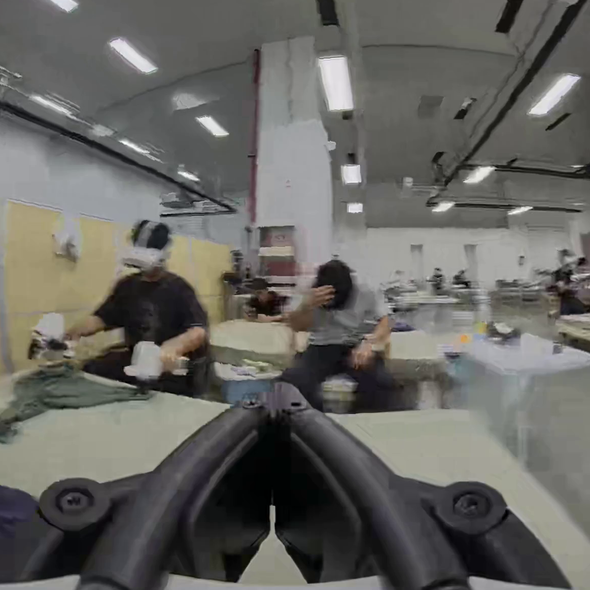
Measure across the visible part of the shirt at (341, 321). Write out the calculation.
Actual size: about 45.1 cm
Opposite edges: (309, 340), (380, 300)
Apparent size = sqrt((380 - 309)^2 + (340 - 300)^2) = 81 px
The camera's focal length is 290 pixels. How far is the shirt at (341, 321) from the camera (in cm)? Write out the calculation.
Distance = focal length * actual size / apparent size = 290 * 45.1 / 81 = 161.5 cm
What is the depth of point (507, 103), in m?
3.21
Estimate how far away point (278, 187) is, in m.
4.29
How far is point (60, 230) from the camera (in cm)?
154.0
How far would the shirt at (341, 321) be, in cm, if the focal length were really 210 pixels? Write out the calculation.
Distance = focal length * actual size / apparent size = 210 * 45.1 / 81 = 116.9 cm
